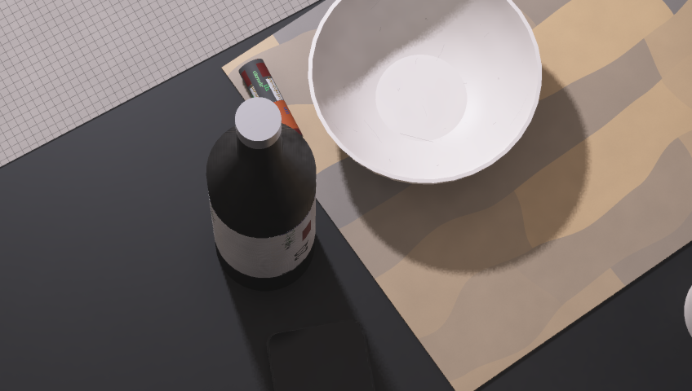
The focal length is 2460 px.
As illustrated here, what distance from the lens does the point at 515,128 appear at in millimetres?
1853

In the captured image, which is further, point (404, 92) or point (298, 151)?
point (404, 92)

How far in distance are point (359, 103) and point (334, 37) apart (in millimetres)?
56

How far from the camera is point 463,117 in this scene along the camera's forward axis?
1897 millimetres

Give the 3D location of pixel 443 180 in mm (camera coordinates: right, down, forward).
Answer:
(72, -11, 1818)

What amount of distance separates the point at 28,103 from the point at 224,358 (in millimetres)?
768

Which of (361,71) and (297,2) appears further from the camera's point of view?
(297,2)

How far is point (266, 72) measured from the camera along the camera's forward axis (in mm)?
1890

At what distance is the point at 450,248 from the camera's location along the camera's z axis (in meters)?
1.871

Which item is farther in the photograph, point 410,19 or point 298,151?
point 410,19

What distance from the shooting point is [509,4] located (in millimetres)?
1859

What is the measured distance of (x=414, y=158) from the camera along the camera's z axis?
188.1cm

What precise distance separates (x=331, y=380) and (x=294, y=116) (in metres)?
0.211

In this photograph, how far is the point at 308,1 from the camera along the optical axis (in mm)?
2581

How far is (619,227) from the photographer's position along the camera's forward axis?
1.878 metres

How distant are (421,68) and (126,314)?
298 mm

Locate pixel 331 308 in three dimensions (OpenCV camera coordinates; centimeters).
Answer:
(-1.1, 8.6, 185.9)
